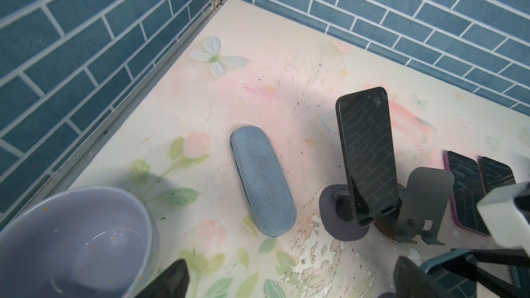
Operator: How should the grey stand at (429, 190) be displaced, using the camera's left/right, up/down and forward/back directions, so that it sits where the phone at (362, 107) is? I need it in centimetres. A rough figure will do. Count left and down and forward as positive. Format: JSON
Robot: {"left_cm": 11, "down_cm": -10, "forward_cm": -4}
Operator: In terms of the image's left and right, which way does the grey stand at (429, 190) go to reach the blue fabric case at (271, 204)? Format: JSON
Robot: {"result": "left"}
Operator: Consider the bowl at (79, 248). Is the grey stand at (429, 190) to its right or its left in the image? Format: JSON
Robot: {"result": "right"}
